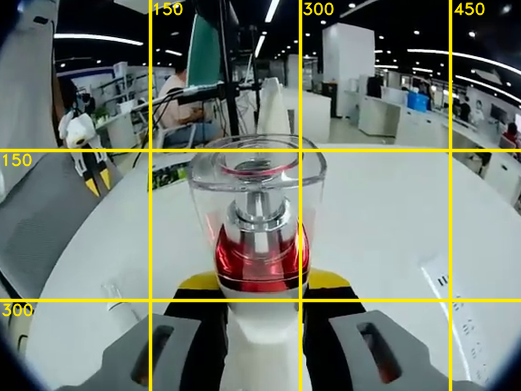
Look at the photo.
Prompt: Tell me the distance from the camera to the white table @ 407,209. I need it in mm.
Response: 264 millimeters

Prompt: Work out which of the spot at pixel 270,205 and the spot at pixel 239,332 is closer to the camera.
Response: The spot at pixel 270,205

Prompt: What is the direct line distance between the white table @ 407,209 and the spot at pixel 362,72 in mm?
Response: 4539 millimeters

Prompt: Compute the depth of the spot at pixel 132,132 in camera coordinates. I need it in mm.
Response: 3080 millimeters

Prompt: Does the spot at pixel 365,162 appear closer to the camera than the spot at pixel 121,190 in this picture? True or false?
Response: False

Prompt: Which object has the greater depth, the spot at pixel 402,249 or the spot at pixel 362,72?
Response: The spot at pixel 362,72

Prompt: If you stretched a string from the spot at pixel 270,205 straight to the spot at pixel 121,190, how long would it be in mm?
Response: 453 millimeters

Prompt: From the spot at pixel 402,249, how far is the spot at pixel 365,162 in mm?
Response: 286 millimeters

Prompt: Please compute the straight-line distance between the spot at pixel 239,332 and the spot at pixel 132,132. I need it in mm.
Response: 4136 millimeters

